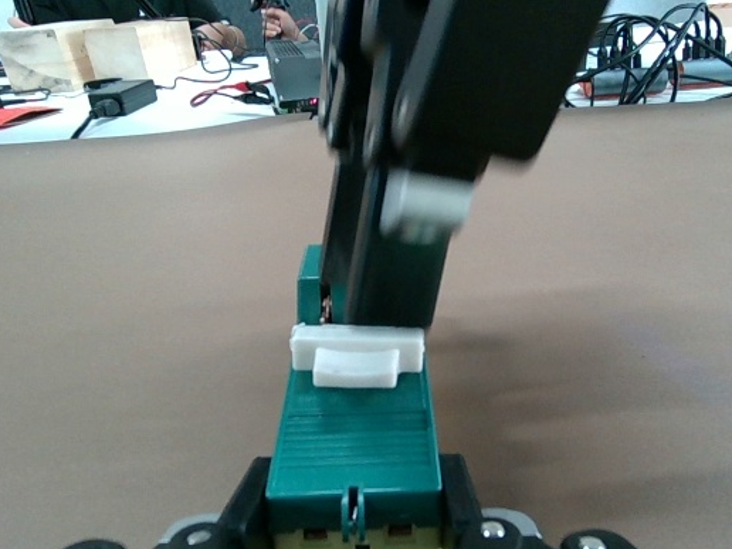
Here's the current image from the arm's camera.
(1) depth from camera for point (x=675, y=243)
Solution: 28.3 centimeters
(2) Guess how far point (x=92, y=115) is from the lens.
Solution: 69.2 centimeters
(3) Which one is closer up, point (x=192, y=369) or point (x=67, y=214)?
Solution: point (x=192, y=369)
